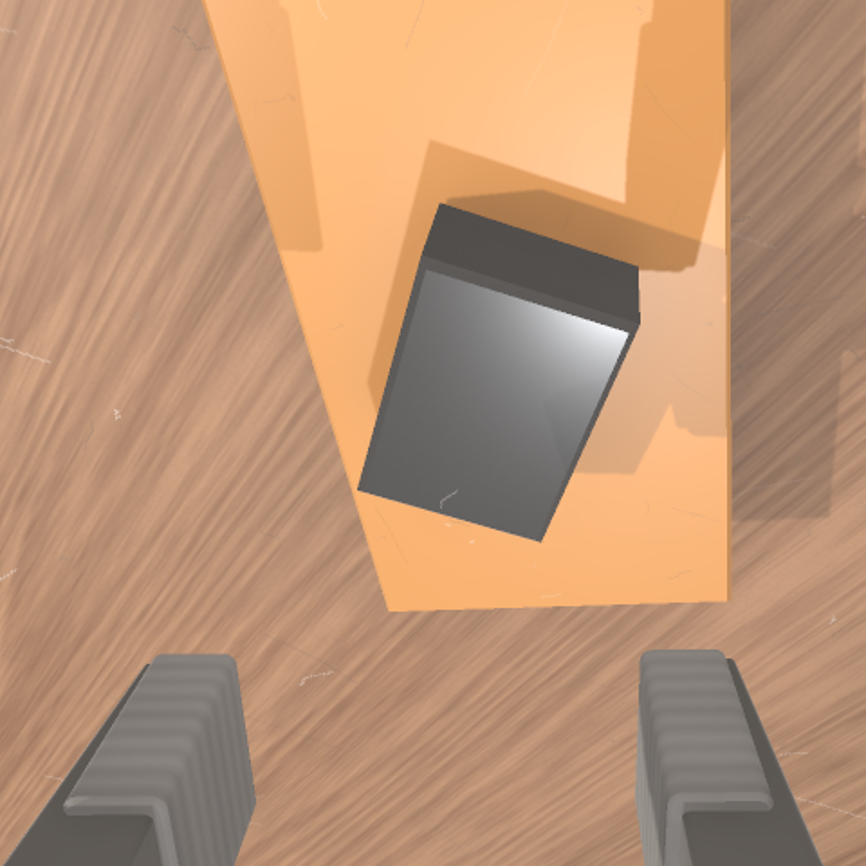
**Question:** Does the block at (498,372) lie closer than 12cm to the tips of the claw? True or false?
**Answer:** true

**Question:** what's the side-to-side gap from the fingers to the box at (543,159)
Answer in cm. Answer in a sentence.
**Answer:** That's 1.1cm right.

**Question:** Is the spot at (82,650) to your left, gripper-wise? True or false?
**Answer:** true

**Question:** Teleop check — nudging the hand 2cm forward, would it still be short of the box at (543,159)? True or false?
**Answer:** true

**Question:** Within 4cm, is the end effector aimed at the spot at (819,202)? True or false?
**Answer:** false

